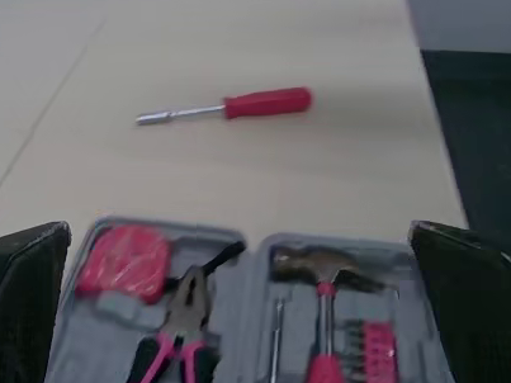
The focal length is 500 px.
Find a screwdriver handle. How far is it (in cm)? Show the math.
Pixel: (291, 99)
Endpoints: (225, 108), (310, 98)
Size in pixels = sqrt((310 - 225)^2 + (108 - 98)^2) = 86 px
Actual size ≈ 8.1 cm
Distance from the camera = focal length * actual size / size in pixels = 500 * 8.1 / 86 = 47.1 cm
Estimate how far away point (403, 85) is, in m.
0.491
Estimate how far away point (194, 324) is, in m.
0.310
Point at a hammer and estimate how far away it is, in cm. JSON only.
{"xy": [327, 268], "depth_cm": 33.0}
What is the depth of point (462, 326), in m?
0.082
